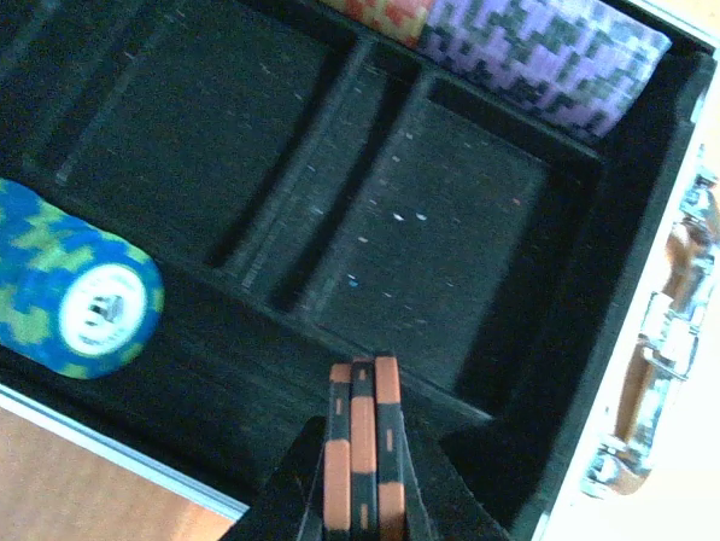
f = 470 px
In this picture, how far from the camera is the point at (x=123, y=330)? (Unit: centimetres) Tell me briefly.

The point at (x=123, y=330) lies at roughly 14.0 centimetres from the camera.

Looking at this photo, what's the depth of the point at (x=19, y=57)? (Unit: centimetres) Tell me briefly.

Seen from the camera, the point at (x=19, y=57) lies at a depth of 13.3 centimetres.

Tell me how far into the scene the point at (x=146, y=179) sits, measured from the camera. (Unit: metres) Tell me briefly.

The camera sees the point at (x=146, y=179) at a depth of 0.161 metres.

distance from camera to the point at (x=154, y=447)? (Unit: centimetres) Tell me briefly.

In camera coordinates, the point at (x=154, y=447) has a depth of 12.9 centimetres.

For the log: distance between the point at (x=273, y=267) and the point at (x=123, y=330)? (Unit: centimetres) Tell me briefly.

The straight-line distance between the point at (x=273, y=267) and the point at (x=123, y=330) is 4.9 centimetres.

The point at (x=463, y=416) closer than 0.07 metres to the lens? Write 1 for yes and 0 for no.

0

